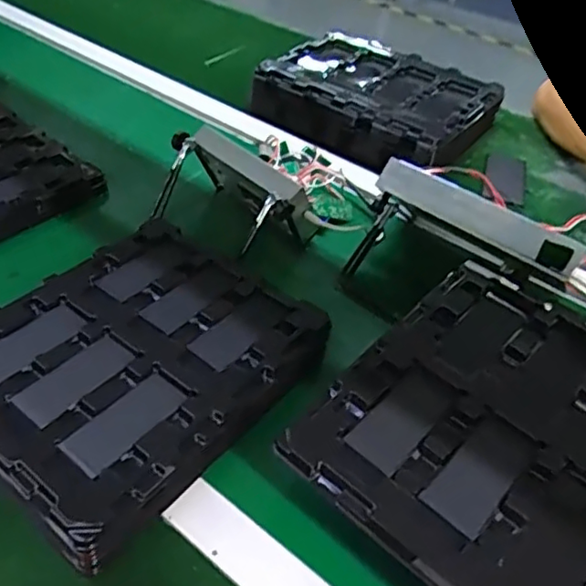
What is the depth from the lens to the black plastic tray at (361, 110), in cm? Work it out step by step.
Opposite edges: (256, 66), (475, 142)
Physical span parallel to the image plane: about 32.2 cm
Span in pixels = sqrt((475 - 256)^2 + (142 - 66)^2) = 232 px
Focal length: about 610 px
Distance = focal length * physical span / span in pixels = 610 * 32.2 / 232 = 84.7 cm
